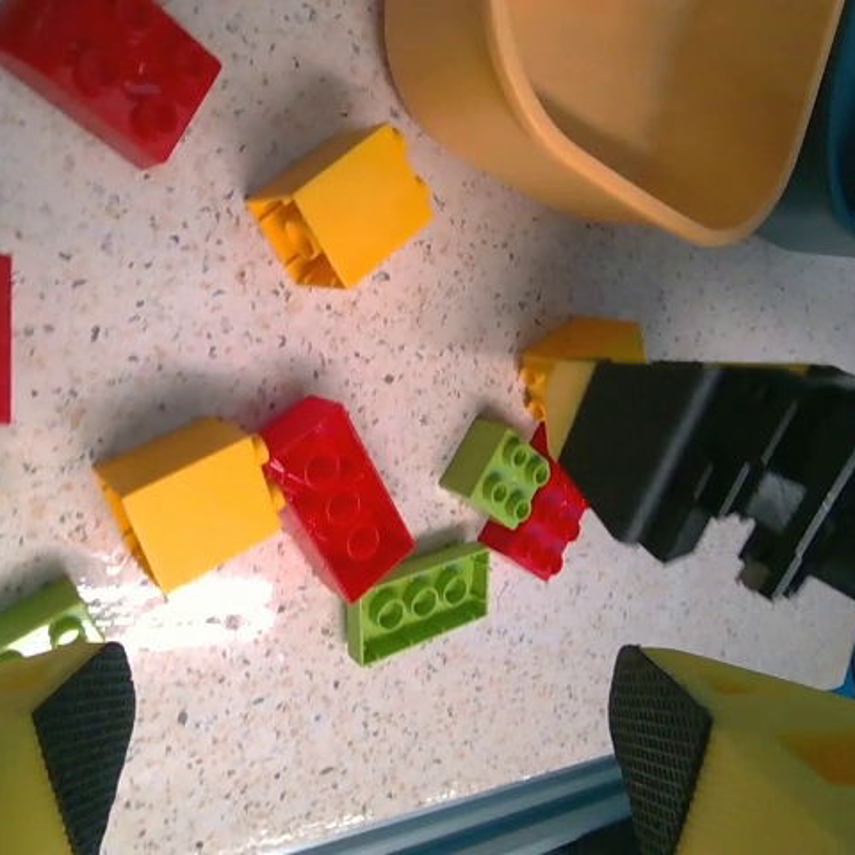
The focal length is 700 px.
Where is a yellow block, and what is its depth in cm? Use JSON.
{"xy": [187, 504], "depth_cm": 18.6}
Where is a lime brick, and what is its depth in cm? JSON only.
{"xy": [419, 601], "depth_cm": 27.6}
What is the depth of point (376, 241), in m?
0.202
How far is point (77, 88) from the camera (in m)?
0.163
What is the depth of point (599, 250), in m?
0.304
